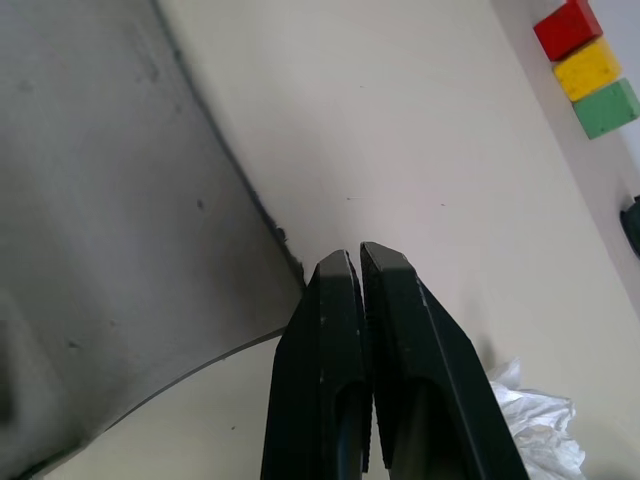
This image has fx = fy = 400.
> From this vantage point, how far off is point (620, 123)?
About 40 cm.
> What distance separates point (453, 332) from the camera?
About 7 cm.
> the depth at point (281, 379)?
About 6 cm.
> Q: distance between point (620, 123) and point (521, 420)?
About 38 cm.
> Out of point (74, 99) and point (335, 202), which is closer in?
Point (74, 99).
